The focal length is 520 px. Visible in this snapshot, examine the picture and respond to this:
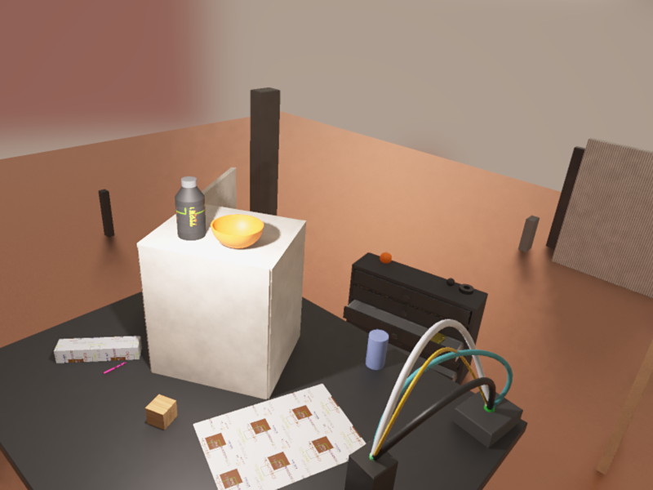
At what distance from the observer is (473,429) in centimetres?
107.5

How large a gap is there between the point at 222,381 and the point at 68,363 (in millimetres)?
366

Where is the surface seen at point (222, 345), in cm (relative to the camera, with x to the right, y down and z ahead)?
(-22.0, 21.1, 109.9)

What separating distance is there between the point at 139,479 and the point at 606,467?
1.928m

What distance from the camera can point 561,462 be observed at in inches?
84.89

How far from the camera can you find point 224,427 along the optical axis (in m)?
1.057

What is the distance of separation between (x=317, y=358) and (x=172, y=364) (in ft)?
1.118

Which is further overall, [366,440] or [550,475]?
[550,475]

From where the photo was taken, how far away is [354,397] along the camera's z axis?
116.0 cm

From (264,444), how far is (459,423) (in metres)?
0.411

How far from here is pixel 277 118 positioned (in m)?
2.618

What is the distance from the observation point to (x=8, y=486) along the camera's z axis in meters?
1.888

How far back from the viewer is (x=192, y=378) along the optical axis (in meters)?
1.164

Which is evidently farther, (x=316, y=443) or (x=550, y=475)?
(x=550, y=475)

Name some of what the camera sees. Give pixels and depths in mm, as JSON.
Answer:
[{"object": "bowl", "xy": [237, 228], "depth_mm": 1104}, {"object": "bottle", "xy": [190, 211], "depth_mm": 1040}, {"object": "box", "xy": [98, 349], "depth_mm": 1192}, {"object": "block", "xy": [161, 412], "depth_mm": 1028}]

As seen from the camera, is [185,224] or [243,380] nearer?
[185,224]

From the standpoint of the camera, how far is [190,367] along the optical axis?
1.150 metres

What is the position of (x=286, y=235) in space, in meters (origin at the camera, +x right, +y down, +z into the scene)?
(-0.085, -0.020, 1.123)
